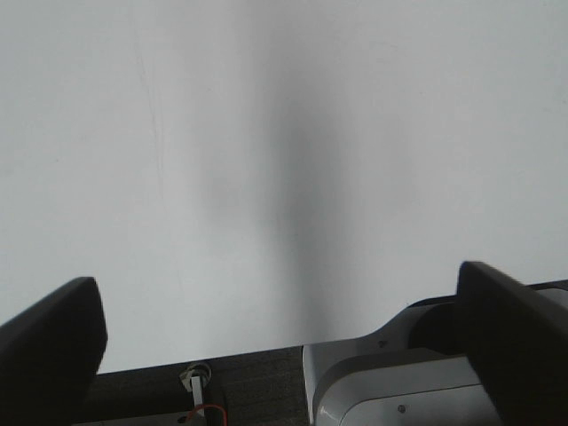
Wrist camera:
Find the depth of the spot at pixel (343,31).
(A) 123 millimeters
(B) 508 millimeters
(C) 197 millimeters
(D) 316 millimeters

D

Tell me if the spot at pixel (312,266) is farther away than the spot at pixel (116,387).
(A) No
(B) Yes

A

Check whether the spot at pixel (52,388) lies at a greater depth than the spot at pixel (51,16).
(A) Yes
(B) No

B

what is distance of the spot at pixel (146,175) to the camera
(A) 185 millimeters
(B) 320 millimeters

B

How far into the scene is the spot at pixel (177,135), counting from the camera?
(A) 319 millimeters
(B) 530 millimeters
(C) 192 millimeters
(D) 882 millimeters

A

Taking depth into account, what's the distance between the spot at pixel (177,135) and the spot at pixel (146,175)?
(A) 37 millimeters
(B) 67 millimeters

A

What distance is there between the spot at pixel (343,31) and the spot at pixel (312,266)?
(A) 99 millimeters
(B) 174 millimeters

B

